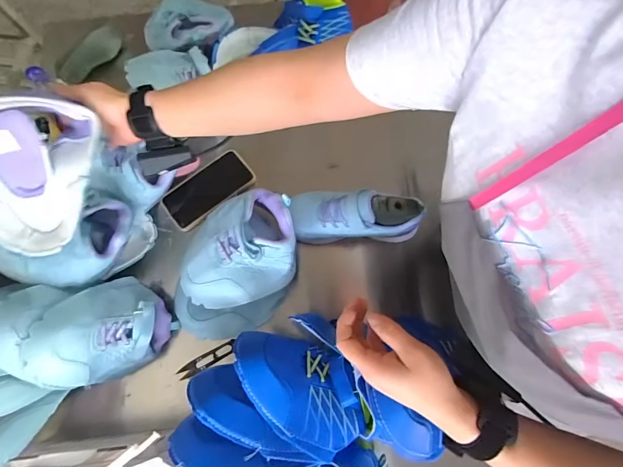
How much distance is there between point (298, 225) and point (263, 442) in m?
0.307

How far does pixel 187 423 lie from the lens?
0.444 meters

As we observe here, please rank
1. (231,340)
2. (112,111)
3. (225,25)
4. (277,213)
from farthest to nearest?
(225,25) > (231,340) > (277,213) > (112,111)

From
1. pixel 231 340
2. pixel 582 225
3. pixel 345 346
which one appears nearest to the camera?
pixel 582 225

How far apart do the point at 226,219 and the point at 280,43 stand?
0.318 metres

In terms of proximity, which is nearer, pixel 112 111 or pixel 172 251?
pixel 112 111

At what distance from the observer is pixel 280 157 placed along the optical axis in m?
0.635

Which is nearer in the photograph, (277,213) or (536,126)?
(536,126)

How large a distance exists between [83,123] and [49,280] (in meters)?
0.239

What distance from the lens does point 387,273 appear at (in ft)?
2.199

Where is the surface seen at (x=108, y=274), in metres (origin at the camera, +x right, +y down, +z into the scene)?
(-0.316, 0.064, 0.550)

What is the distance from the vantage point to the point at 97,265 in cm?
51.5

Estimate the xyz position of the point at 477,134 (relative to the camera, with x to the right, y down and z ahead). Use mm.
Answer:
(129, -77, 275)

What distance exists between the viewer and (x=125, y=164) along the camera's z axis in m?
0.549

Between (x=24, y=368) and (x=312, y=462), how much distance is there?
382mm

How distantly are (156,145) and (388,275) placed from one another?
45.0 centimetres

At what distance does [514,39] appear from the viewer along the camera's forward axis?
21.4 cm

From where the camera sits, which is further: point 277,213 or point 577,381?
point 277,213

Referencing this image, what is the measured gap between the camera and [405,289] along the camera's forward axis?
0.661 meters

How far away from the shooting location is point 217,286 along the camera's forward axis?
51.9 centimetres

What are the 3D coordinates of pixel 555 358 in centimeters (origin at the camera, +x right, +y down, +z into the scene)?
(16.4, 8.4, 23.7)

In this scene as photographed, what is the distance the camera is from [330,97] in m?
0.358

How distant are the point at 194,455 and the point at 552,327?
1.275ft
